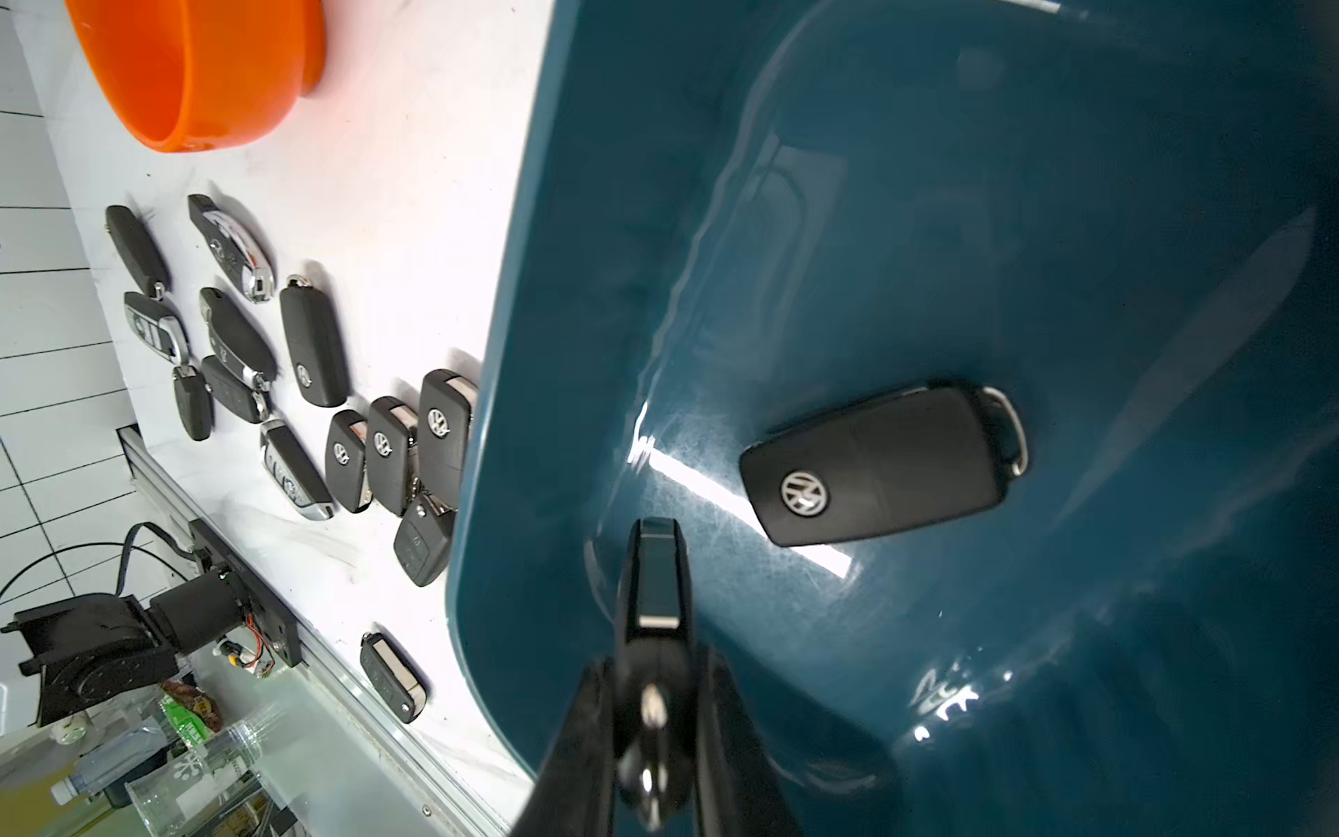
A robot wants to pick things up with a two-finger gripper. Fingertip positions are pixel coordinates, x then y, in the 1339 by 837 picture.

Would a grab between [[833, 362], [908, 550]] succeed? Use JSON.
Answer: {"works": true}

